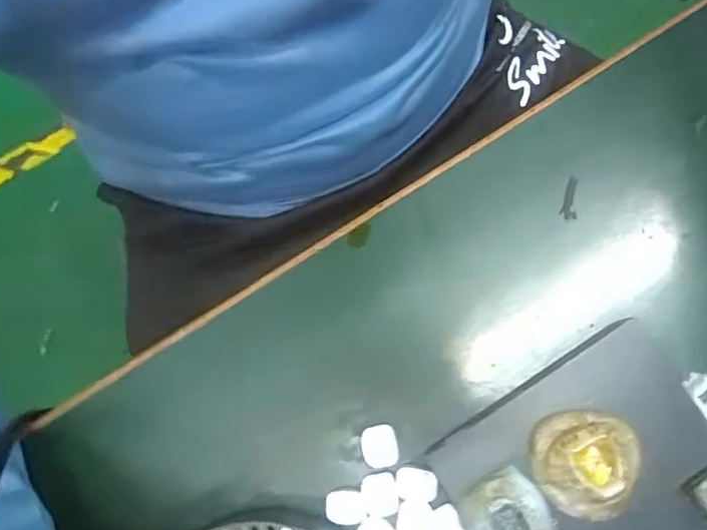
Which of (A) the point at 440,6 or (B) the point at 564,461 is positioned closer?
(B) the point at 564,461

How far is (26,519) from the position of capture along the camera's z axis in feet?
0.734

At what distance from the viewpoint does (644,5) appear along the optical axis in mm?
1229

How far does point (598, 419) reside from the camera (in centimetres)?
21.0

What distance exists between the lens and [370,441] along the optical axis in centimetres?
24.2

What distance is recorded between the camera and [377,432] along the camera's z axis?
0.242m

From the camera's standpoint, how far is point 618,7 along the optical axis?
4.191 feet

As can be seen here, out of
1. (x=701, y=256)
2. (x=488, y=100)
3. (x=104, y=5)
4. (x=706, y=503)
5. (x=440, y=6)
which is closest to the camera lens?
(x=706, y=503)

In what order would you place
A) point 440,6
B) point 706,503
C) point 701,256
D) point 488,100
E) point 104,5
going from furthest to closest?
point 488,100, point 440,6, point 701,256, point 104,5, point 706,503

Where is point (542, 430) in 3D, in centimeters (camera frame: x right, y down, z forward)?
(7.5, 6.5, 21.5)

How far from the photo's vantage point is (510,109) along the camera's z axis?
1.539ft

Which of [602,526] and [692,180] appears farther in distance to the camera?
[692,180]

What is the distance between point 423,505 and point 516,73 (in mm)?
365

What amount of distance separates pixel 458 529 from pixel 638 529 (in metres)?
0.070

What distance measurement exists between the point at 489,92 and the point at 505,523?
35.0 cm

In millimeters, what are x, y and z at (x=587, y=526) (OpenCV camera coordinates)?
(91, 102, 210)

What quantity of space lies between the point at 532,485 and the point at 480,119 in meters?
0.322

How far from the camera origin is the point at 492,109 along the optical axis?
463 mm

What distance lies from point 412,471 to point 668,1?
4.439ft

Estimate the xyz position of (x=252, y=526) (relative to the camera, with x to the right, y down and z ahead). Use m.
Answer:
(-0.040, 0.106, 0.236)

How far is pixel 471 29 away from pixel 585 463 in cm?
33.3

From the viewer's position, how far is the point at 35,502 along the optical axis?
232mm

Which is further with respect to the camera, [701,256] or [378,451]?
[701,256]
